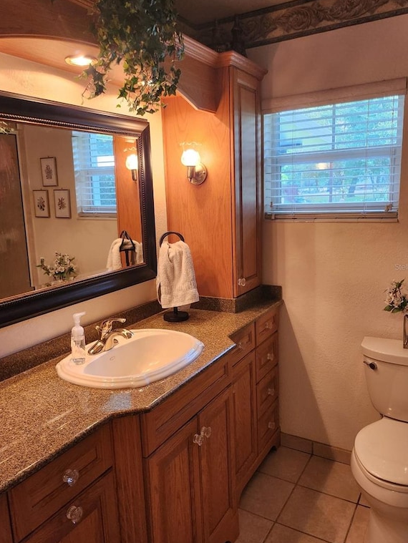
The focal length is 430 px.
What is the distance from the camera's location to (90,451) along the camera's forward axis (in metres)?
1.27

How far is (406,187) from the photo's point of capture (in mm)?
2151

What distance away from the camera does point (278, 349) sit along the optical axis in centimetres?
264

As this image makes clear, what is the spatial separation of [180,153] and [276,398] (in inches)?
61.3

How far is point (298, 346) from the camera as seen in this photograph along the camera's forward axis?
101 inches

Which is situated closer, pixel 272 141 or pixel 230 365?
pixel 230 365

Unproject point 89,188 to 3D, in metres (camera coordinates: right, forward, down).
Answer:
(-0.50, 1.87, -0.36)

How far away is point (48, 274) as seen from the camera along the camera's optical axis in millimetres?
1697

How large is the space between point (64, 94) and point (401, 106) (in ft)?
5.20

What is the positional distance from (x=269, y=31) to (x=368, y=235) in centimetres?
124

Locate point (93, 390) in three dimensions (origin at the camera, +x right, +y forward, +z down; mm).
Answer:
(-372, 1458, 402)

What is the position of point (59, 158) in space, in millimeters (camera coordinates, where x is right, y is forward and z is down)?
(-575, 1715, -451)

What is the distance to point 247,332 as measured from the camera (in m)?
2.18

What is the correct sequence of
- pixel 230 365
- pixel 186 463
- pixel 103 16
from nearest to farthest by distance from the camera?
pixel 103 16 < pixel 186 463 < pixel 230 365

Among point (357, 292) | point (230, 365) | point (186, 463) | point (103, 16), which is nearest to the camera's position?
point (103, 16)

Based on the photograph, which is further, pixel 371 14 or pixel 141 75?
pixel 371 14

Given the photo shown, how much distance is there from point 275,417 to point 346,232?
1.20 m

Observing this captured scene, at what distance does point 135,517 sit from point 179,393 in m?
0.41

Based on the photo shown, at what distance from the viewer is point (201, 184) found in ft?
7.43

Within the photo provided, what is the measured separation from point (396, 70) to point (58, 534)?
234 centimetres

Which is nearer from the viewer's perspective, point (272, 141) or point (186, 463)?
point (186, 463)

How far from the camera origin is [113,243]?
6.62 ft

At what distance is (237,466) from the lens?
2184mm
